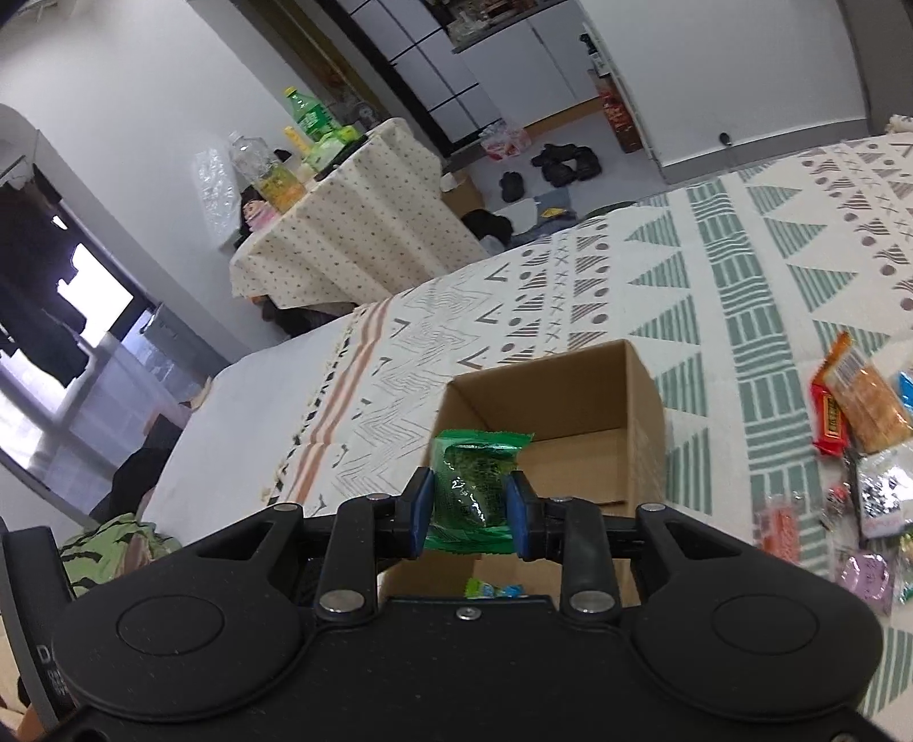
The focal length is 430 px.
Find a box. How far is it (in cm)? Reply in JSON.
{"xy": [645, 410], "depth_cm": 24.9}
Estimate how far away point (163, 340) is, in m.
1.898
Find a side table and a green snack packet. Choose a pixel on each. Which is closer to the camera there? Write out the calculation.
Side table: pixel (342, 239), depth ≈ 84.6 cm
Green snack packet: pixel (477, 456), depth ≈ 14.0 cm
Compare the depths: 14.0 < 84.6
Closer to the camera: green snack packet
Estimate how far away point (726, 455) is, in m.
0.270
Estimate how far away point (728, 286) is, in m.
0.364
